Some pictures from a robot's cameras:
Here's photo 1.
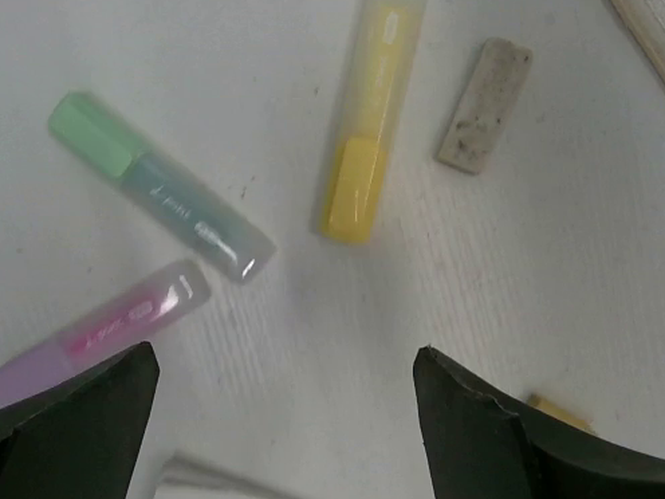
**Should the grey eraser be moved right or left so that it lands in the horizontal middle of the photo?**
Left.

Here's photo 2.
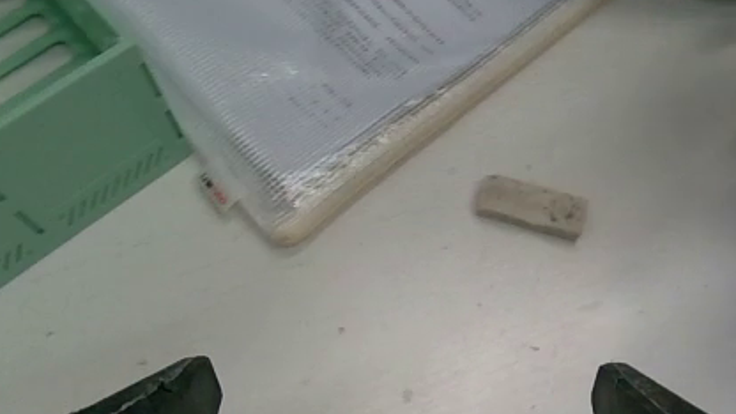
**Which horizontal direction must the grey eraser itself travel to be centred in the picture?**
Left.

